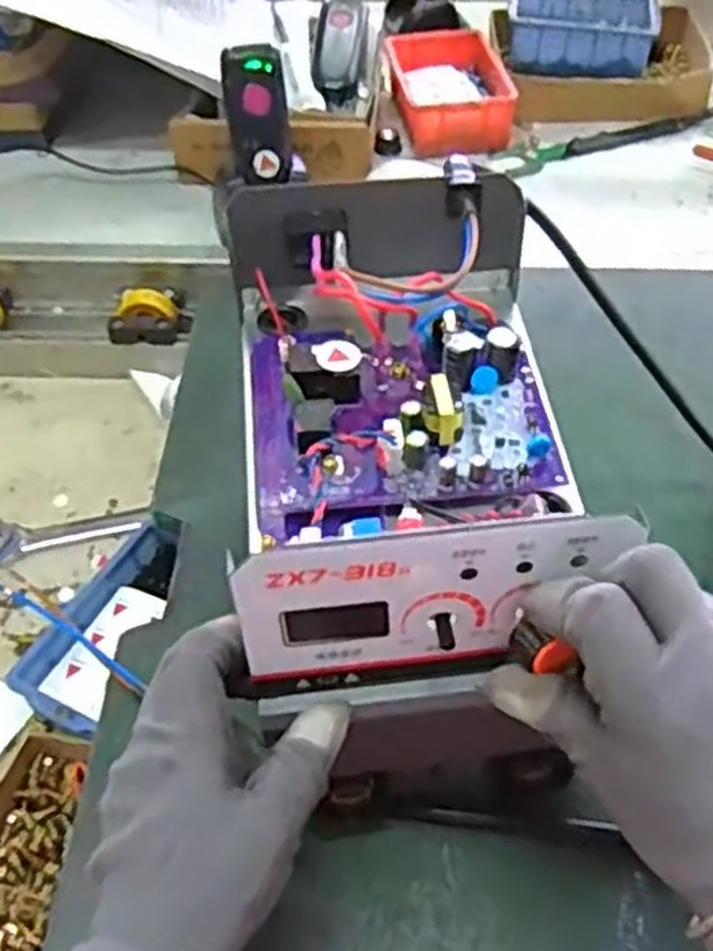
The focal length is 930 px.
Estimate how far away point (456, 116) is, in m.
0.87
